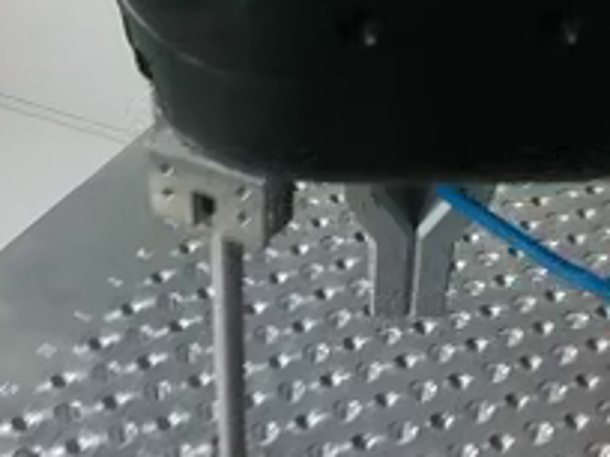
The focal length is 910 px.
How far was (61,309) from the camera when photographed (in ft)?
1.095

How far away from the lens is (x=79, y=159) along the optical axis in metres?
1.570

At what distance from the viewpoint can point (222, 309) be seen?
22.9cm

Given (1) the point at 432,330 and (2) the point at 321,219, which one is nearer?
(1) the point at 432,330

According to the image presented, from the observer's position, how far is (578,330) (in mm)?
333

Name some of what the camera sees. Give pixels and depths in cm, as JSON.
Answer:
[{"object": "pale clip", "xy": [210, 189], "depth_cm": 20.1}]

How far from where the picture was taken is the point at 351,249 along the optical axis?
14.41 inches

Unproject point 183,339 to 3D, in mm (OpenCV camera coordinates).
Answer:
(-43, 39, 324)

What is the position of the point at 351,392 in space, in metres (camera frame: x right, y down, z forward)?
(0.016, 0.056, 0.305)

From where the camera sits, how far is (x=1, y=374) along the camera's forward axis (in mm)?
307

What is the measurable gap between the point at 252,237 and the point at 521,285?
17.8cm

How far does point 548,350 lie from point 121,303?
15.7cm

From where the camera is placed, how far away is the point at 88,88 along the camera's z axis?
159.2 cm

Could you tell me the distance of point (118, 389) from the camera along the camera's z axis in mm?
304

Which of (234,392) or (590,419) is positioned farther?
(590,419)

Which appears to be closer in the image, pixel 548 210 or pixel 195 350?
pixel 195 350

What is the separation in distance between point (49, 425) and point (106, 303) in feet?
0.194
